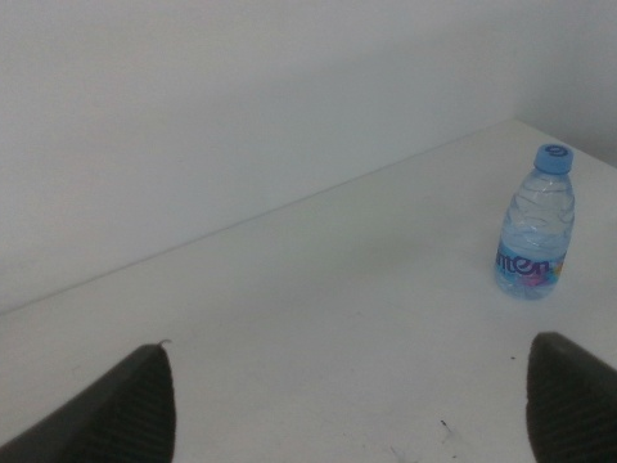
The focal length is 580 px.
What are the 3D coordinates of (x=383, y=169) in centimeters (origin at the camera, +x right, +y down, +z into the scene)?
(10.5, -8.7, 80.8)

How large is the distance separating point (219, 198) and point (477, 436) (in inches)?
15.31

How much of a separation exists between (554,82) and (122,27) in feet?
2.203

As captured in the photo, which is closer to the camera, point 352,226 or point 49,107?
point 49,107

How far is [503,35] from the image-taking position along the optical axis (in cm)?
79.2

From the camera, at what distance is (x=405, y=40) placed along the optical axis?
2.328 ft

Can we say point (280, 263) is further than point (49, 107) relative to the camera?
Yes

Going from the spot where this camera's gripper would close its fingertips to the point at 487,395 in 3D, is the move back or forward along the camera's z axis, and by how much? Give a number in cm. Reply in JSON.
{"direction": "forward", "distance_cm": 38.6}

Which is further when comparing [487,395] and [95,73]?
[95,73]

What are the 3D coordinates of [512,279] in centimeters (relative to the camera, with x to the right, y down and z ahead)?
(20.6, 4.9, 57.9)

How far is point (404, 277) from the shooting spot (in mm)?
631

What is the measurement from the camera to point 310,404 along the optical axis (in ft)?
1.674

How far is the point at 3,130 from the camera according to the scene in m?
0.534

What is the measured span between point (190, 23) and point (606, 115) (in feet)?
2.290

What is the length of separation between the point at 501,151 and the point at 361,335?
0.406 meters

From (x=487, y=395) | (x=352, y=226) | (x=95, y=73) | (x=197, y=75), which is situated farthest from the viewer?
(x=352, y=226)

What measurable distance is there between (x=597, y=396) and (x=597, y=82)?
0.971 metres

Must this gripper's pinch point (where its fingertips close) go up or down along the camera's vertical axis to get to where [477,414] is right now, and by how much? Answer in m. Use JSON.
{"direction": "down", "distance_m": 0.127}

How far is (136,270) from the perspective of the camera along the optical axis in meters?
0.669

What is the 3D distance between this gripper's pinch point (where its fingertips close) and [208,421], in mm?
421

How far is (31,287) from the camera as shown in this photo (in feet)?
2.070

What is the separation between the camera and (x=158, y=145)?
0.618 m

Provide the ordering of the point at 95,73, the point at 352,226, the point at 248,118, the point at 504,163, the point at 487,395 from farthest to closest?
the point at 504,163, the point at 352,226, the point at 248,118, the point at 95,73, the point at 487,395

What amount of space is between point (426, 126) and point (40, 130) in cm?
49.0

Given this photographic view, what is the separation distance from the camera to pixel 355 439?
1.576 ft

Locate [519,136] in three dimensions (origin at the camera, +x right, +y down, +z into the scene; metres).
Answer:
(0.315, -0.141, 0.854)

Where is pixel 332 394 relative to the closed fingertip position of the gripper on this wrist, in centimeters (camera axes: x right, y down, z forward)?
(1.1, 11.6, 39.9)
